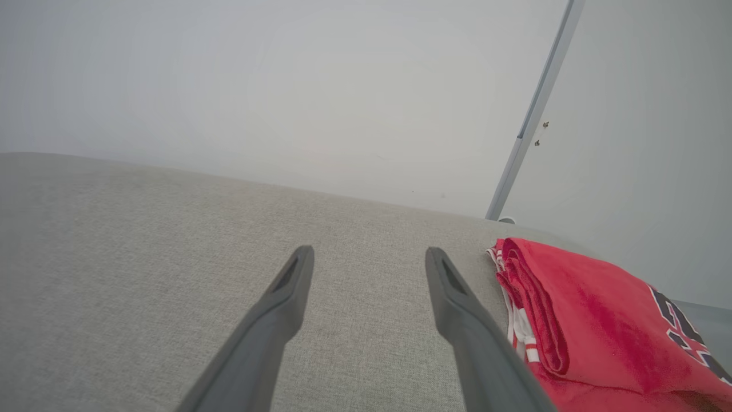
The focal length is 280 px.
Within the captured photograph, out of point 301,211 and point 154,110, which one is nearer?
point 301,211

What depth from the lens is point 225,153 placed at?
23.28 inches

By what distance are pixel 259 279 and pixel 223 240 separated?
2.85 inches

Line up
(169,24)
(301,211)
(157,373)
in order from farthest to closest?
(169,24) → (301,211) → (157,373)

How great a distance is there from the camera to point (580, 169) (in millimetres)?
568

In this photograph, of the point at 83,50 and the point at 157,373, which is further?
the point at 83,50

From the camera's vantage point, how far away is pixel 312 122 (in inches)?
21.61

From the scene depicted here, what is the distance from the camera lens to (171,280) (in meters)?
0.24

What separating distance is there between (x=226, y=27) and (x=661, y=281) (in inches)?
43.52

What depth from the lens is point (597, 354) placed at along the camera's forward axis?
20.0 centimetres

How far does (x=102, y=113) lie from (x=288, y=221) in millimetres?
562

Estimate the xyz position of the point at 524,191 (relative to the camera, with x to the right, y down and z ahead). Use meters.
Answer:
(0.344, -0.030, 0.602)

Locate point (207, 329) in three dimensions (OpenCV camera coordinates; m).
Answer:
(-0.117, 0.093, 0.211)

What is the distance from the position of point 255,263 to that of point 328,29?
0.41 metres

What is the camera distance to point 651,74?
0.48 metres

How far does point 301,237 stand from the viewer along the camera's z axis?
314 millimetres

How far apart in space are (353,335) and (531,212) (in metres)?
0.56

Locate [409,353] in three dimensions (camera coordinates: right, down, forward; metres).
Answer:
(0.035, 0.113, 0.216)

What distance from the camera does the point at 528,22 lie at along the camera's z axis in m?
0.45

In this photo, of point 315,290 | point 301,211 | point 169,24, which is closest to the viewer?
point 315,290

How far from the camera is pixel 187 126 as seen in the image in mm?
573

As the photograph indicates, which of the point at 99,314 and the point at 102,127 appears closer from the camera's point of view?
the point at 99,314

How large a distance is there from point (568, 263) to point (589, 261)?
3.0cm
